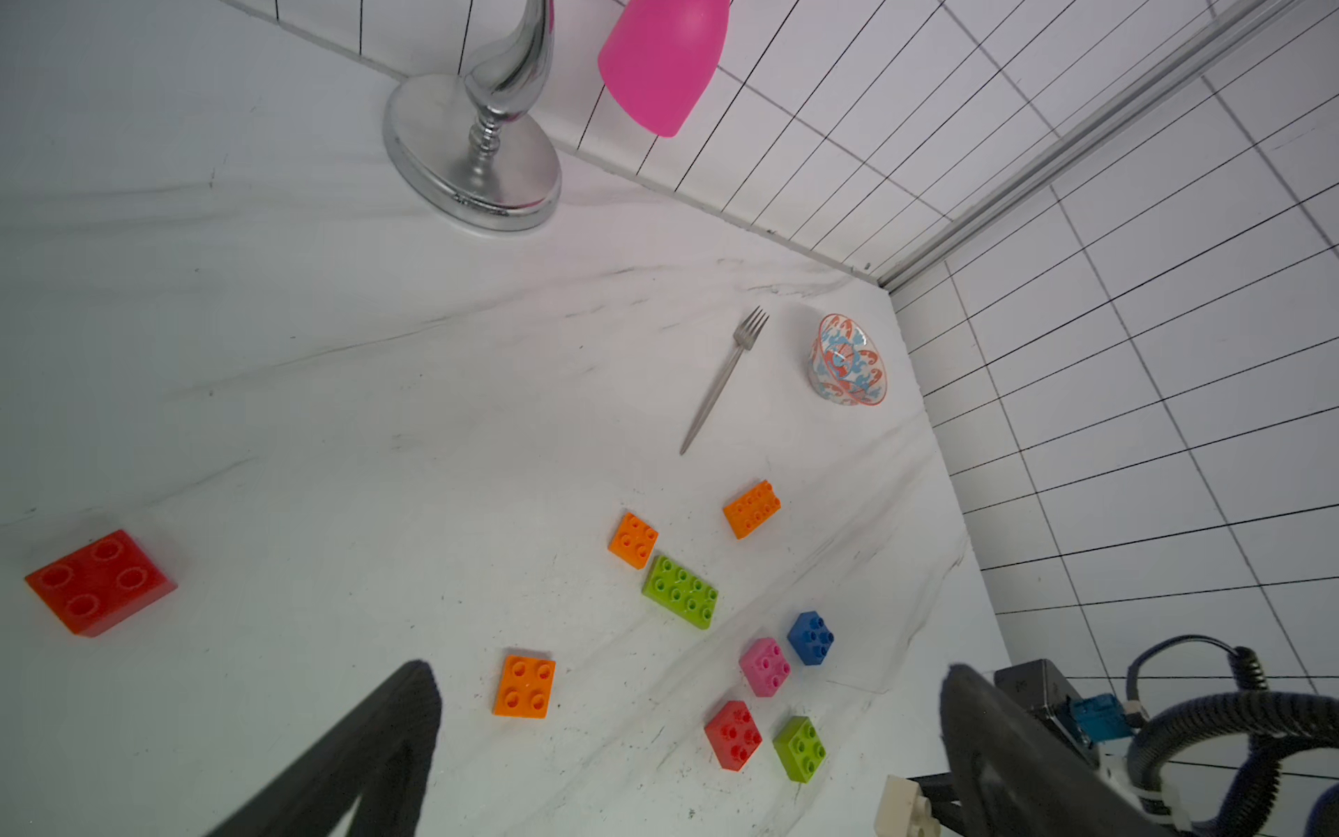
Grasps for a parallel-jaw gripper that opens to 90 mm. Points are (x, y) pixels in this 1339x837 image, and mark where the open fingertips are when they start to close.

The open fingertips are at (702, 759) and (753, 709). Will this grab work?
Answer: Yes

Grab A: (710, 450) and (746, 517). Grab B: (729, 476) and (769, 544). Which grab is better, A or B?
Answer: B

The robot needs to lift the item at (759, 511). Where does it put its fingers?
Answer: [[736, 484], [762, 534]]

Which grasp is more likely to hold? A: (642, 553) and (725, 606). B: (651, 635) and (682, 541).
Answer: B

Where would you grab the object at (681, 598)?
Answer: [[669, 627], [690, 563]]

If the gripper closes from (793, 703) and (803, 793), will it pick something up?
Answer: Yes

